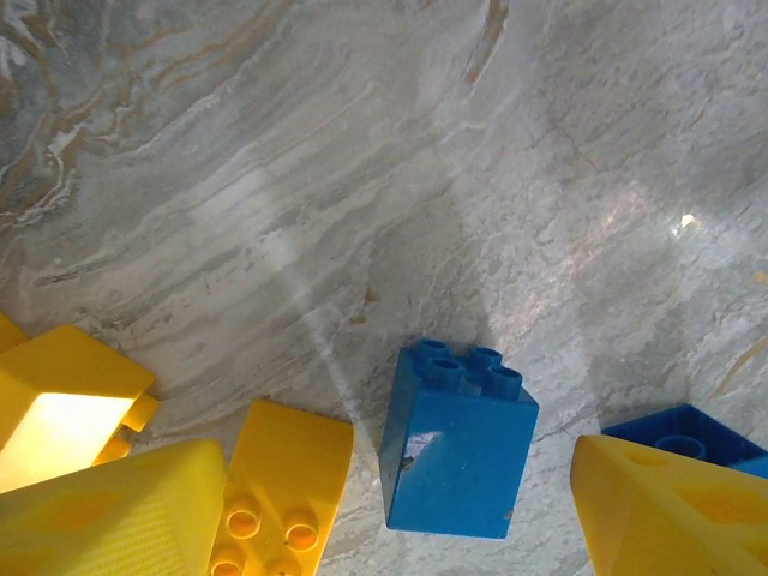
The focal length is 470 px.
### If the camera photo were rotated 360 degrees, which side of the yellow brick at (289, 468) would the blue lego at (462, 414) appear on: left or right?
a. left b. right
b.

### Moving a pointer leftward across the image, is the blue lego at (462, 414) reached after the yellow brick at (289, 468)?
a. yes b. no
b.

